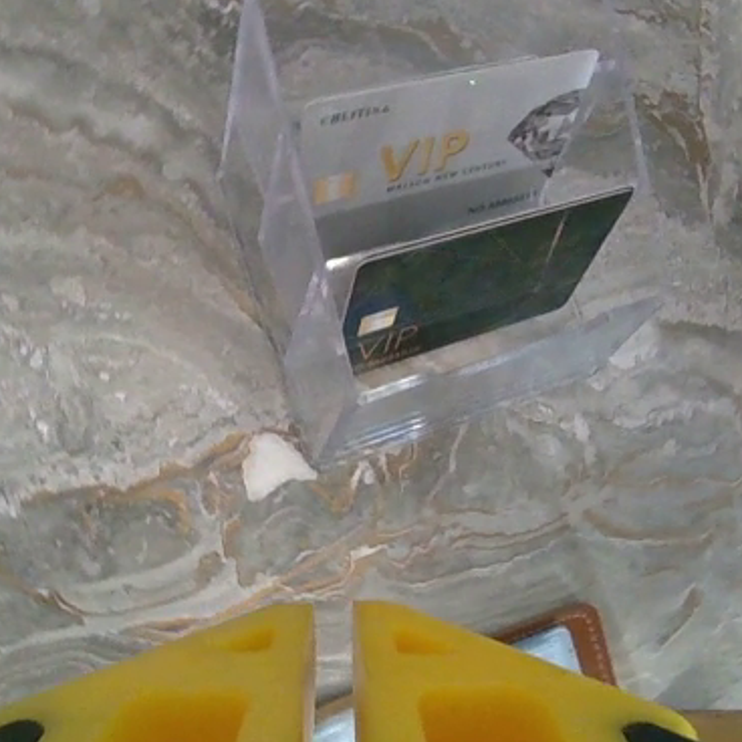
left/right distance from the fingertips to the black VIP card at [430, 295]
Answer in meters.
right: 0.026
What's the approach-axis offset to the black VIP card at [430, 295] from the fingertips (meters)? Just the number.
0.130
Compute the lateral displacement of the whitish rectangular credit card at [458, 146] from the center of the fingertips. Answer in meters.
right: 0.033
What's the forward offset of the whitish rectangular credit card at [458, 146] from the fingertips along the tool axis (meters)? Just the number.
0.143
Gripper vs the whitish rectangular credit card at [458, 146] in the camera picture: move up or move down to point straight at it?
up
